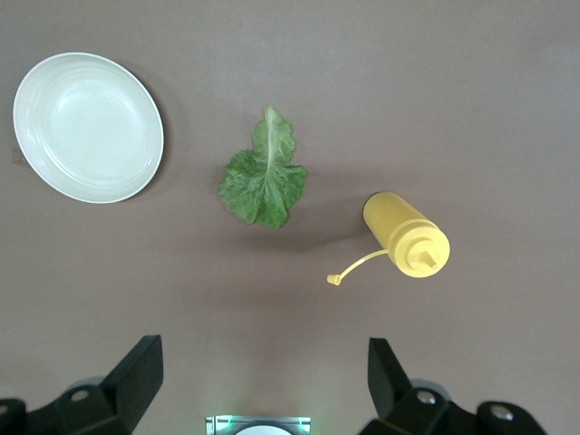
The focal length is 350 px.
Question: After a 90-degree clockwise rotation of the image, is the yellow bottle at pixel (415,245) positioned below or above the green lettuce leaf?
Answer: below

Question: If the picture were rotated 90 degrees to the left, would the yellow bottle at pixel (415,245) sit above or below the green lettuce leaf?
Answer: above

